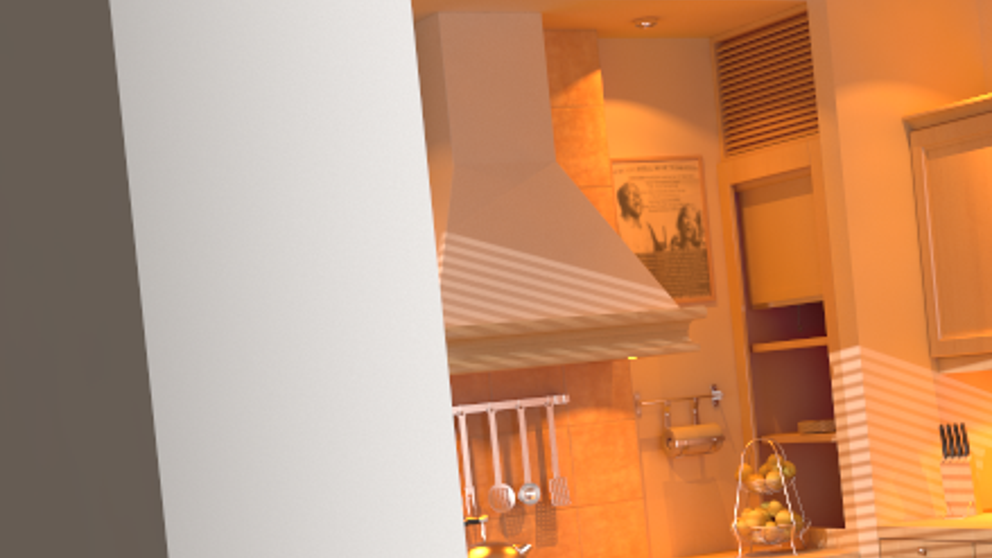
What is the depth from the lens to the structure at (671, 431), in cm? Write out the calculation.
Opposite edges: (638, 411), (723, 398)
True size across the line of sight ≈ 28.4 cm
Apparent size = √((723 − 638)² + (411 − 398)²) = 86 px
Focal length ≈ 2000 px
Depth = focal length × true size ÷ apparent size = 2000 × 28.4 ÷ 86 = 660.5 cm
